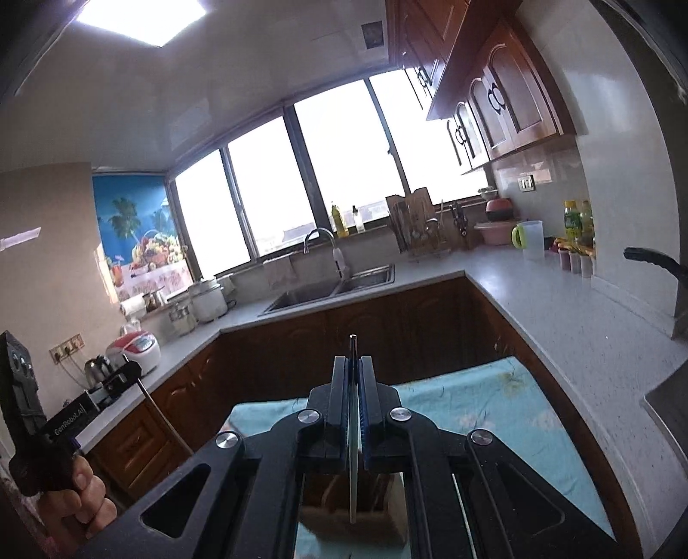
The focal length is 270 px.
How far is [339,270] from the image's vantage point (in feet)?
5.22

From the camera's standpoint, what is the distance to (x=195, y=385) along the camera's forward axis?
3.675 ft

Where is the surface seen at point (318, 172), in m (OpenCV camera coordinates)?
(-0.222, -0.873, 1.764)

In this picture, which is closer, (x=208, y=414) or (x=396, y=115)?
(x=208, y=414)

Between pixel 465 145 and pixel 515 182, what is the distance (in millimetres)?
362

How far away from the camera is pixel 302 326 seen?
134.5 cm

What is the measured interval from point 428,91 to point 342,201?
0.96m

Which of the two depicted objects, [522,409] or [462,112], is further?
[462,112]

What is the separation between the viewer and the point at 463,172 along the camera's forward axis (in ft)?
4.69

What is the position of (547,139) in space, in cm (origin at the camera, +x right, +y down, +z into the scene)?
(56.8, -44.0, 49.6)

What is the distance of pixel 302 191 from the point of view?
181.7cm

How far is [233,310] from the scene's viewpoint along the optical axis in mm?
1752

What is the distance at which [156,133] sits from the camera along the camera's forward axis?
123.7 centimetres

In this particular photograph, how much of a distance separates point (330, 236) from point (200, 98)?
132.6 centimetres

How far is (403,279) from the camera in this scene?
1246 mm

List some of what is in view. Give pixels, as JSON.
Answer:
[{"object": "like handle", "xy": [352, 344]}]

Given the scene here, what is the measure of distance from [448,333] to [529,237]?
0.59 m

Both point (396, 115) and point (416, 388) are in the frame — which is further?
point (396, 115)
